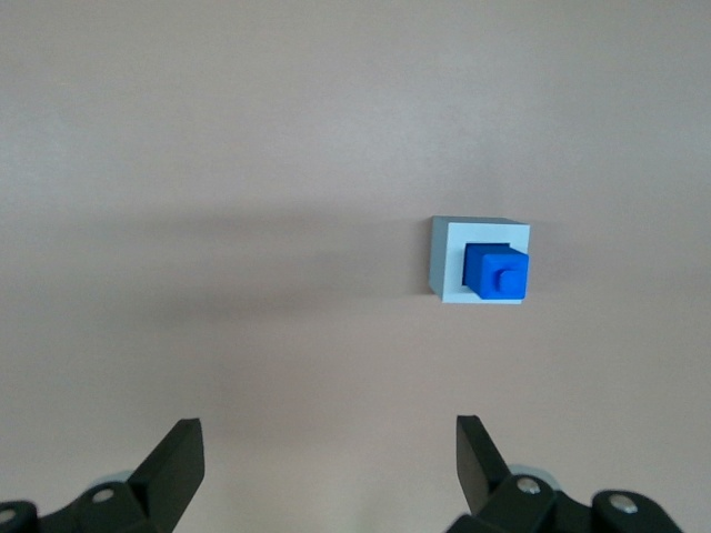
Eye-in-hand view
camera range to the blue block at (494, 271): 43 cm
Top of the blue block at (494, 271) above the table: 14 cm
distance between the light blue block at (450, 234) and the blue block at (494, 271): 7 cm
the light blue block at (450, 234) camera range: 47 cm
